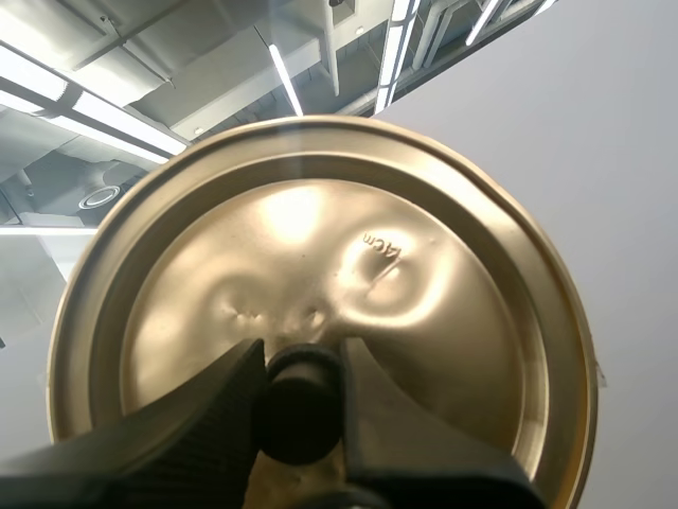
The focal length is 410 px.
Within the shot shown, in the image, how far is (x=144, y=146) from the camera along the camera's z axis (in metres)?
2.393

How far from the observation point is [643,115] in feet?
1.361

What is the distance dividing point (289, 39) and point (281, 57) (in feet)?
0.658

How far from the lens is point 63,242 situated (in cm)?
323.9

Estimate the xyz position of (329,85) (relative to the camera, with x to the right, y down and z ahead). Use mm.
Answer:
(-161, -1646, 4030)

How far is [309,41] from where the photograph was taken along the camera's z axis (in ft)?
10.478

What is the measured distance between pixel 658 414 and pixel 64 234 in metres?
3.871

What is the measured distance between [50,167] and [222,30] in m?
1.675

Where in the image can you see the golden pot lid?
[319, 265]

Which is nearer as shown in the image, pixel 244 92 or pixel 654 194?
pixel 654 194

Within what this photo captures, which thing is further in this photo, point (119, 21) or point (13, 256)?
point (13, 256)

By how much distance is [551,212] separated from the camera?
408 mm

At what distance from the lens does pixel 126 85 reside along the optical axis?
271.4 centimetres

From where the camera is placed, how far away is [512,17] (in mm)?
3703

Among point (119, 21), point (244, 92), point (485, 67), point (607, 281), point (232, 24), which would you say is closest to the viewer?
point (607, 281)

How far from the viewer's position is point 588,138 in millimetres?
422

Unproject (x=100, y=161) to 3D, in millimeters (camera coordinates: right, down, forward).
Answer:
(-1999, -743, 3314)

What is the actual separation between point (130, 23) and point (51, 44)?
43.0 cm
